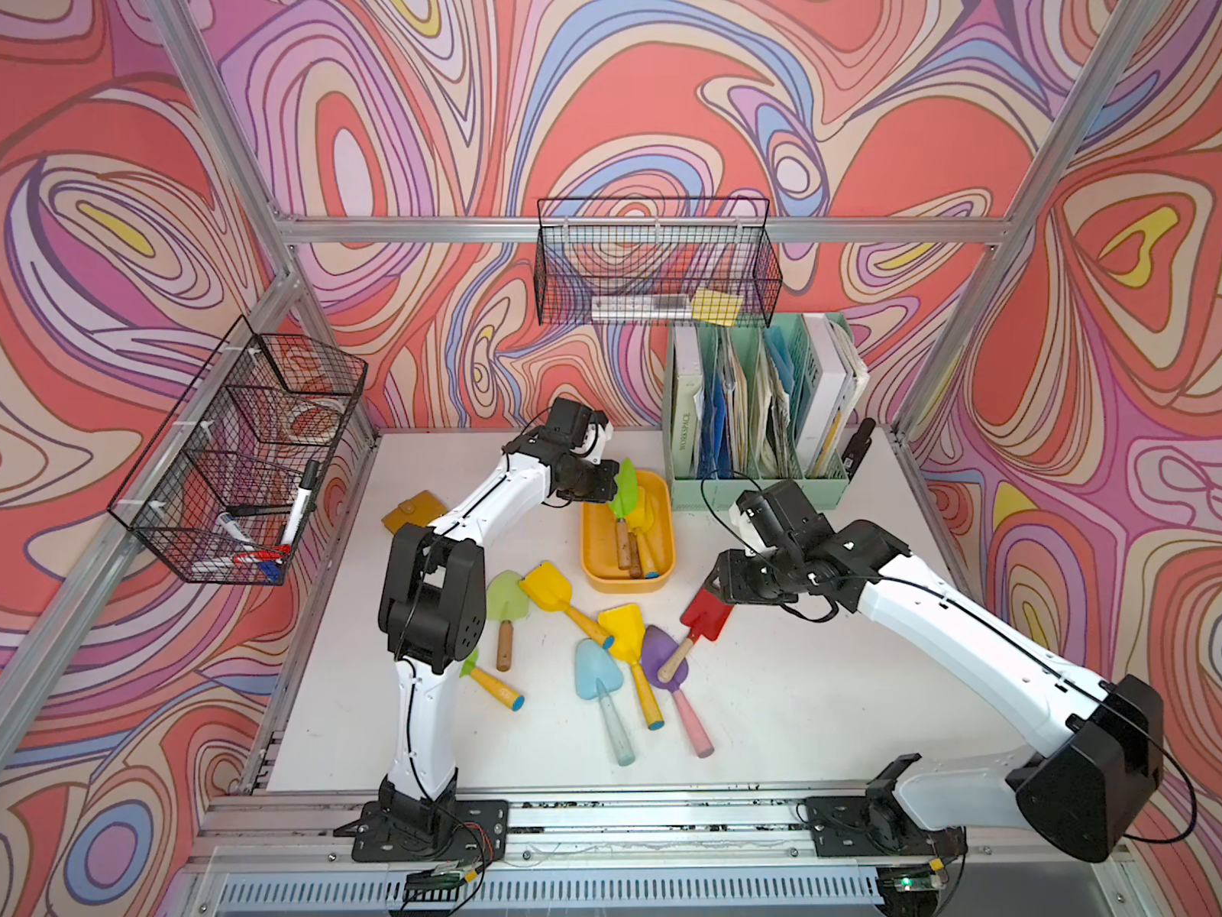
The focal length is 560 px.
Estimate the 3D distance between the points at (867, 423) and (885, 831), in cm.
76.4
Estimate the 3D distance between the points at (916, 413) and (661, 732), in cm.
87.0
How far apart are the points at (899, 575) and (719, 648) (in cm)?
45.1
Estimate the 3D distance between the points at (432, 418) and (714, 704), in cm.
83.3
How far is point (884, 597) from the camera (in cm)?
51.1
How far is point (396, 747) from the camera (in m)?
0.628
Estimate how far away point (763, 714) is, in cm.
85.6
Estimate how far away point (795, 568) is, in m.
0.588
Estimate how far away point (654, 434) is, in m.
1.240
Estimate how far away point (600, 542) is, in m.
1.030
